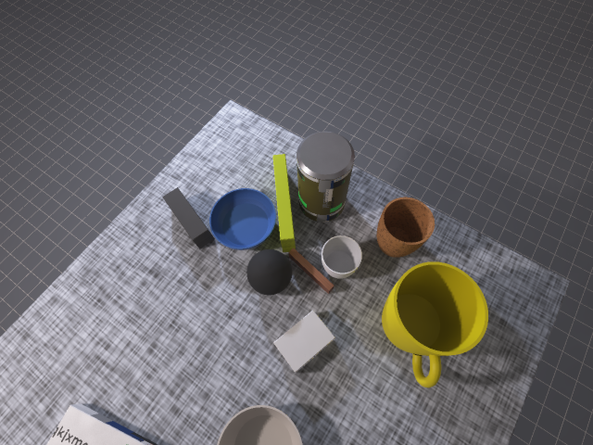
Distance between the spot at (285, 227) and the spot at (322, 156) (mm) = 102
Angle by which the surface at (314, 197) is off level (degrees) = 90
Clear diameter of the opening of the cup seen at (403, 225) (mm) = 56
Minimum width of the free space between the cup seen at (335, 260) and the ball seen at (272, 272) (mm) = 38
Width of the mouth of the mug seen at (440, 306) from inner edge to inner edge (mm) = 83
